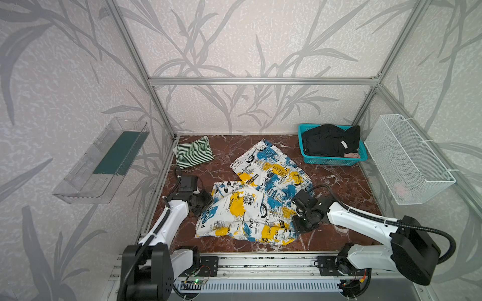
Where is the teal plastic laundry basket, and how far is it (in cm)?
(348, 159), 102.7 cm
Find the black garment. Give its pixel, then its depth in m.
(320, 140), 1.079 m
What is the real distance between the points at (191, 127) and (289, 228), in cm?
86.6
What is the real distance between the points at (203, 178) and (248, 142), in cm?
36.4
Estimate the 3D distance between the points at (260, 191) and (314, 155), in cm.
34.8
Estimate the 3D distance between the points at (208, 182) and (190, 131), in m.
0.437
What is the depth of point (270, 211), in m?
0.887
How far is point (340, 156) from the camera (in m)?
1.030
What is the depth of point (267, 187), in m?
0.979
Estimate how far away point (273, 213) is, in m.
0.889
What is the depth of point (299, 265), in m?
0.765
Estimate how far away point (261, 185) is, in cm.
99.3
